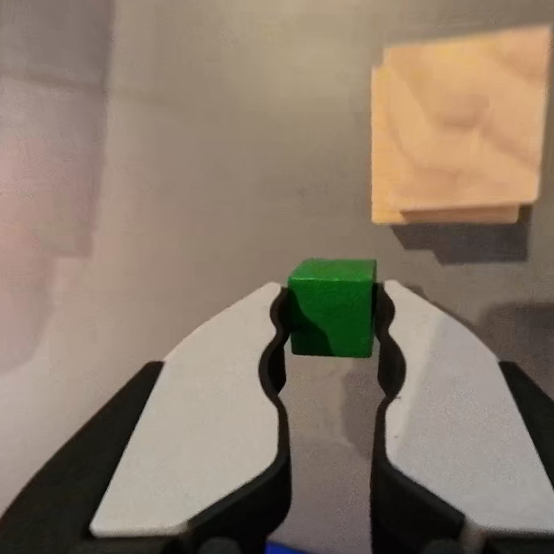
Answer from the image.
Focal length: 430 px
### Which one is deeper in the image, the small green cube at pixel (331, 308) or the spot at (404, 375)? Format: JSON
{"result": "small green cube at pixel (331, 308)"}

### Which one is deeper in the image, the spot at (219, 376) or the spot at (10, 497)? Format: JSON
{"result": "spot at (10, 497)"}

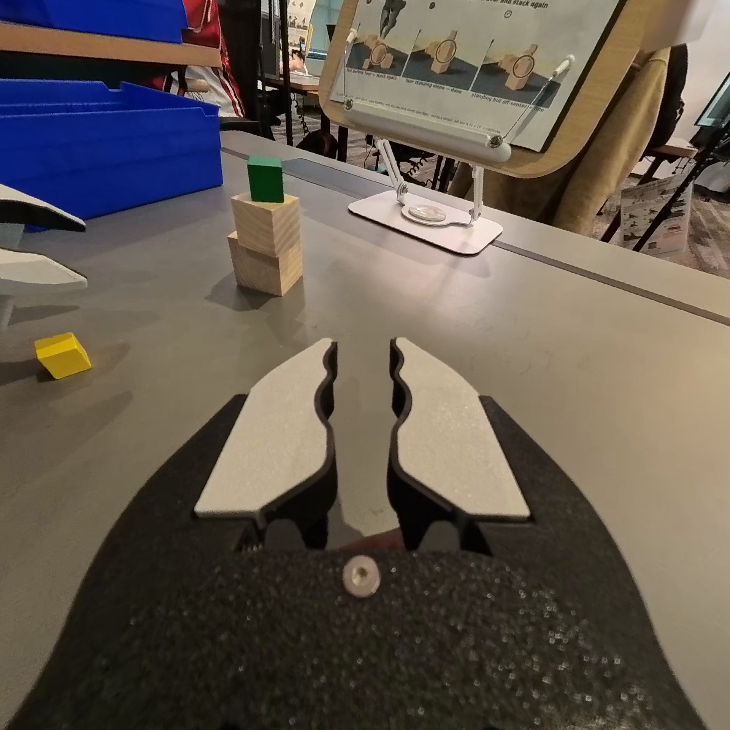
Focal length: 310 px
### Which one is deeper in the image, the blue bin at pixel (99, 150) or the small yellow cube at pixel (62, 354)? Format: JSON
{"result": "blue bin"}

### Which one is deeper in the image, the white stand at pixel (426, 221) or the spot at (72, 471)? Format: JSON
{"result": "white stand at pixel (426, 221)"}

